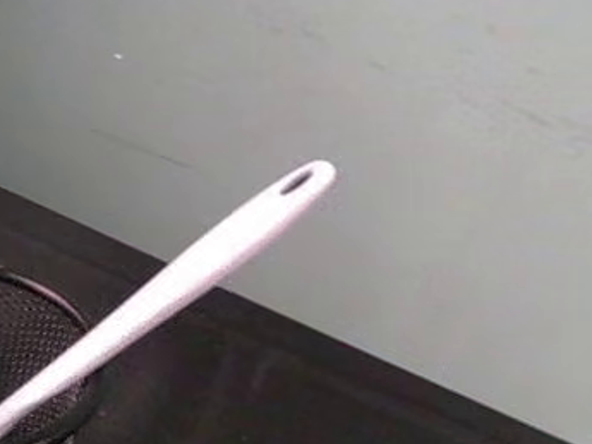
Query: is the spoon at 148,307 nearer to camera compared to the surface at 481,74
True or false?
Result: True.
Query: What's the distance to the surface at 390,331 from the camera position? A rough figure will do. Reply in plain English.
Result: 78 cm.
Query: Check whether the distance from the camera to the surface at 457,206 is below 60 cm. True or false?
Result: False.
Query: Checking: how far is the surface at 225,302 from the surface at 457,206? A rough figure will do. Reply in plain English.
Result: It comes to 36 cm.
